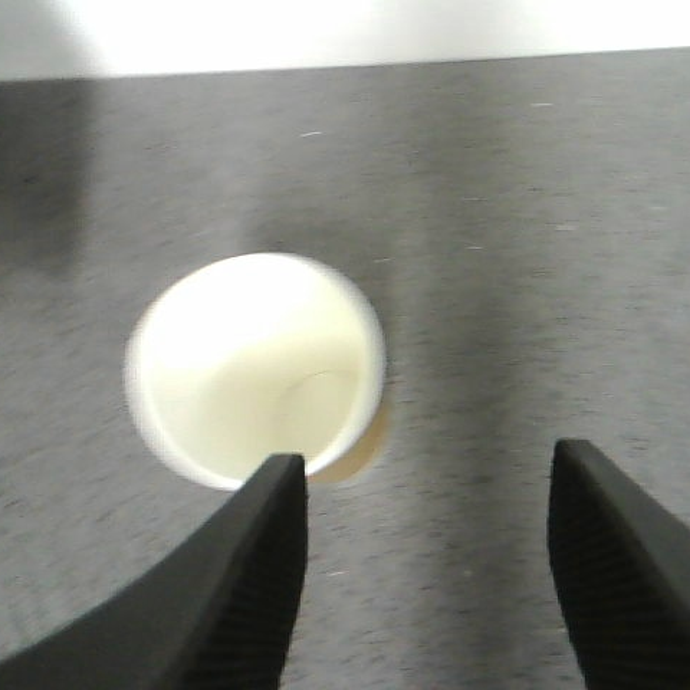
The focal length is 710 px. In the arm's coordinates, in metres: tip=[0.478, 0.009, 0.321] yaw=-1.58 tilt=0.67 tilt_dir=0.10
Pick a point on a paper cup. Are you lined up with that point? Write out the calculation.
Paper cup: at (255, 360)
Spot straight below the gripper: (458, 516)
Offset right in the image ≈ -0.089 m
Offset up in the image ≈ 0.065 m
Image right, in the arm's axes = (cos(yaw), sin(yaw)) = (cos(-1.58), sin(-1.58)) = (-0.009, -1.000)
Image up, in the arm's axes = (-sin(yaw), cos(yaw)) = (1.000, -0.009)
Move = offset right · image right + offset up · image up = -0.089 · (-0.009, -1.000) + 0.065 · (1.000, -0.009) = (0.066, 0.088) m
New position = tip + move = (0.478, 0.009) + (0.066, 0.088) = (0.544, 0.097) m
Length of the move = √(0.066² + 0.088²) = 0.110 m
Lined up (within 0.02 m)? 0.110 ≥ 0.02, so no
